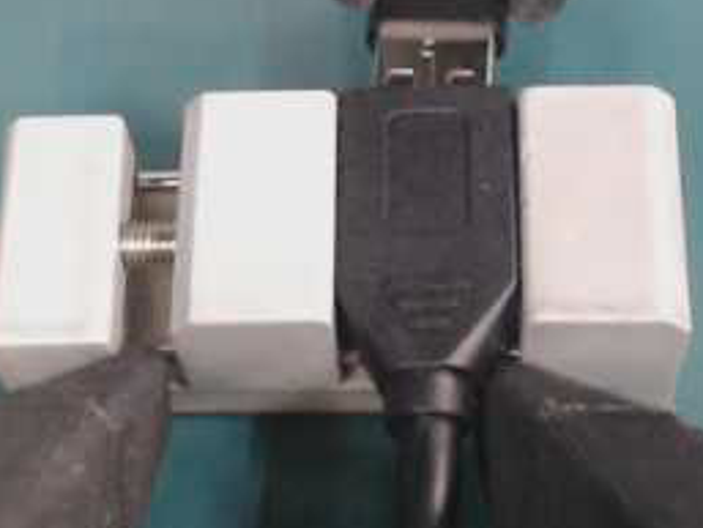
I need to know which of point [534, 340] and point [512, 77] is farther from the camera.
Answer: point [512, 77]
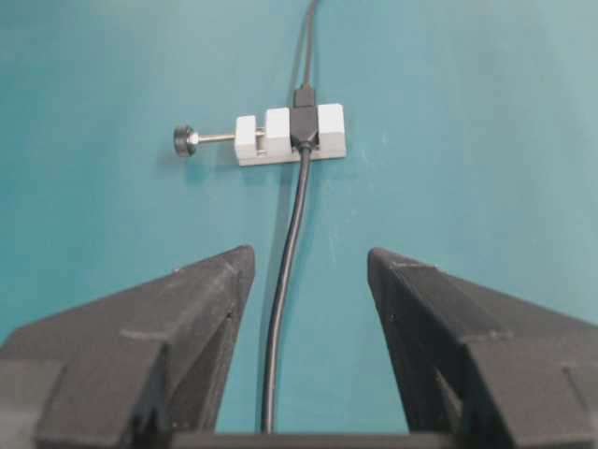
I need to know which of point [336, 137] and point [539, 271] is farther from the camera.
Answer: point [336, 137]
